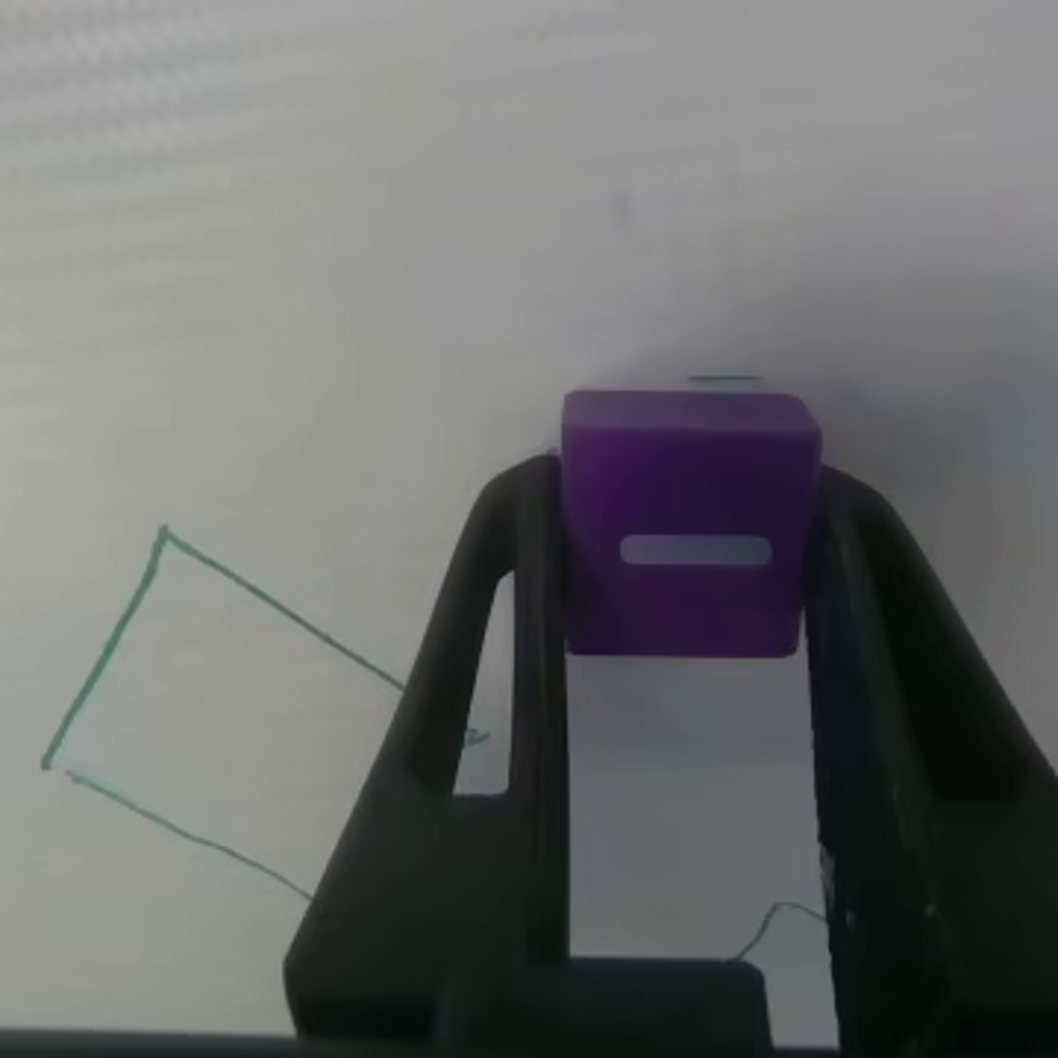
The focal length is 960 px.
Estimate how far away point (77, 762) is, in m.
0.140
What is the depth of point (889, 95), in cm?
10.7
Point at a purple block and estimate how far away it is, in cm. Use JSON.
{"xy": [686, 465], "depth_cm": 10.7}
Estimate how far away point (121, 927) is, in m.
0.154
